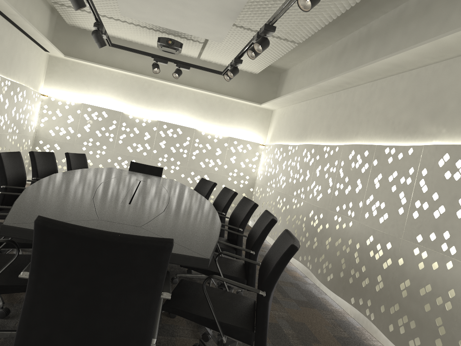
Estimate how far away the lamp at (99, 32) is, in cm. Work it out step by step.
Edge pixels: (94, 22), (105, 46)
Actual size ≈ 25.6 cm
Apparent size = √((105 - 94)² + (46 - 22)²) = 26 px
Focal length ≈ 400 px
Distance from the camera = focal length · actual size / apparent size = 400 · 25.6 / 26 = 393.8 cm
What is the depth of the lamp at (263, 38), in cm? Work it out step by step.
Edge pixels: (268, 23), (257, 52)
Actual size ≈ 23.3 cm
Apparent size = √((268 - 257)² + (52 - 23)²) = 31 px
Distance from the camera = focal length · actual size / apparent size = 400 · 23.3 / 31 = 300.6 cm
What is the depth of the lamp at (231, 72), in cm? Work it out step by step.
Edge pixels: (224, 78), (236, 66)
Actual size ≈ 19.6 cm
Apparent size = √((236 - 224)² + (78 - 66)²) = 17 px
Distance from the camera = focal length · actual size / apparent size = 400 · 19.6 / 17 = 461.2 cm
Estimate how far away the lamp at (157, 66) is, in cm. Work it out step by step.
Edge pixels: (157, 57), (157, 74)
Actual size ≈ 20.1 cm
Apparent size = 74 - 57 = 17 px
Distance from the camera = focal length · actual size / apparent size = 400 · 20.1 / 17 = 472.9 cm
